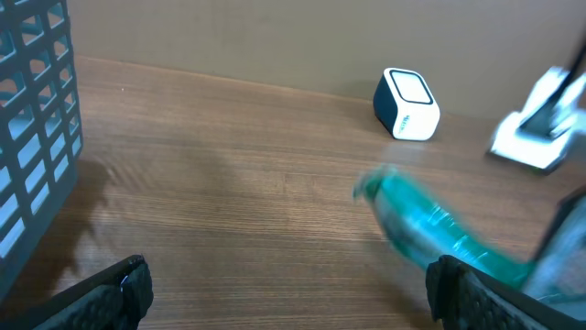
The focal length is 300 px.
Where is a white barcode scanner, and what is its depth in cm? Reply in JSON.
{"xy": [404, 102], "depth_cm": 50.9}
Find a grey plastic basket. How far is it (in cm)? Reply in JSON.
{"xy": [41, 140], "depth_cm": 22.9}
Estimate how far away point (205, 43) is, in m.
0.55
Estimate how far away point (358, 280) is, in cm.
28.6
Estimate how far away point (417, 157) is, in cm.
49.8
